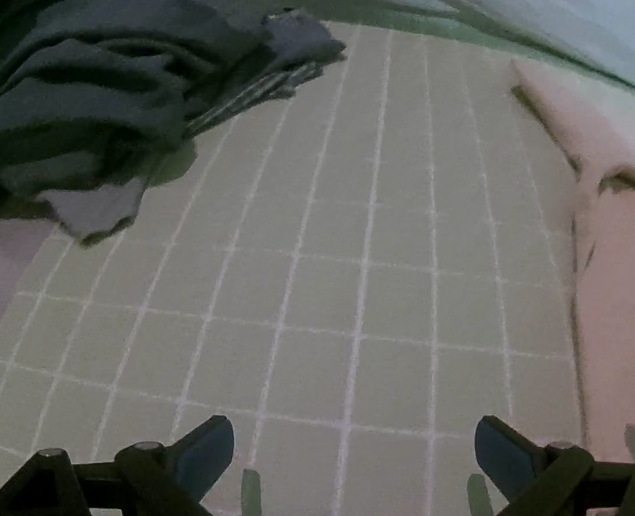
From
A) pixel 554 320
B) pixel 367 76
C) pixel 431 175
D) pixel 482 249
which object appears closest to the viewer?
pixel 554 320

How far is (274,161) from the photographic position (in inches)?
11.75

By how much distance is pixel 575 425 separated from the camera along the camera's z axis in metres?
0.176

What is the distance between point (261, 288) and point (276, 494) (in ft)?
0.346

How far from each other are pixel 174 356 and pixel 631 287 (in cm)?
27.2

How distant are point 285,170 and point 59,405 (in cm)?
19.9

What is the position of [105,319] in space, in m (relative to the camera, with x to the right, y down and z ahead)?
(-0.115, 0.030, 0.219)

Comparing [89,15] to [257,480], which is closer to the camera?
[257,480]

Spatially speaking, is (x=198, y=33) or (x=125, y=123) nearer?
(x=125, y=123)

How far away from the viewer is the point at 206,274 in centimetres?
23.6

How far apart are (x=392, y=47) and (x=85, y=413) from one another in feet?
1.422

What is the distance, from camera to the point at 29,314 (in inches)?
8.71

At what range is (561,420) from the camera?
7.02 inches

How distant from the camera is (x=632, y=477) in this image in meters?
0.065

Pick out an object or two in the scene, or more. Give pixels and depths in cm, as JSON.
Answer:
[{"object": "green sheet", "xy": [331, 255], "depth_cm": 24.4}]

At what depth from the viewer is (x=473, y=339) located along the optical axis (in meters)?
0.209

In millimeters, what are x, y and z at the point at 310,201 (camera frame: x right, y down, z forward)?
(-5, -35, 271)

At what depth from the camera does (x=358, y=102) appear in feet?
1.145
